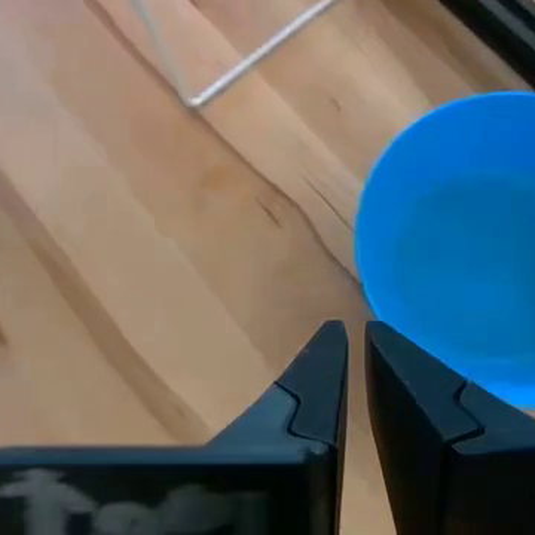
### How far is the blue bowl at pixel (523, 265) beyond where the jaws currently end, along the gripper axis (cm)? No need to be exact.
11

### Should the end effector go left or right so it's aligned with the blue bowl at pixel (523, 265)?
right

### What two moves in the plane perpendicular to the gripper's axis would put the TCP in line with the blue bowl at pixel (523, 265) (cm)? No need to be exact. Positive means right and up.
[8, -2]

